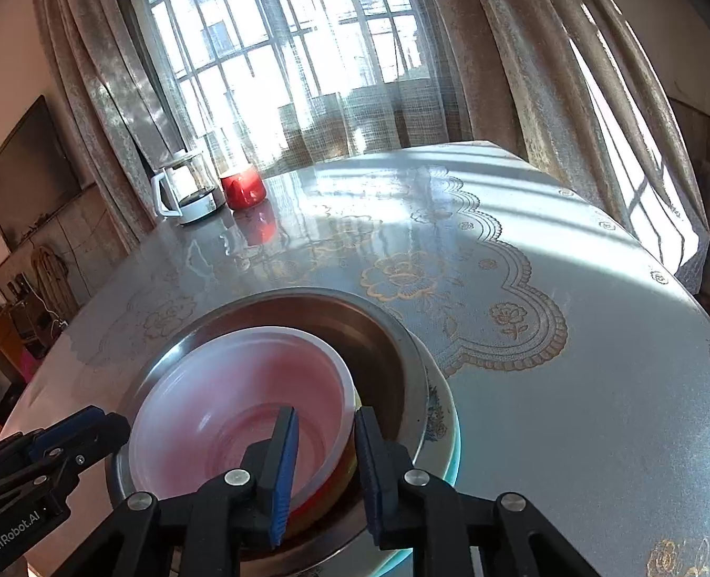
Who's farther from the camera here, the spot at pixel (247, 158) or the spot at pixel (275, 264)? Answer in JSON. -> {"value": "spot at pixel (247, 158)"}
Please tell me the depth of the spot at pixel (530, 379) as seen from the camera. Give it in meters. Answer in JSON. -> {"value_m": 0.198}
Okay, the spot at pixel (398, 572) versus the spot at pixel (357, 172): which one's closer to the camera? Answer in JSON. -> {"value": "spot at pixel (398, 572)"}
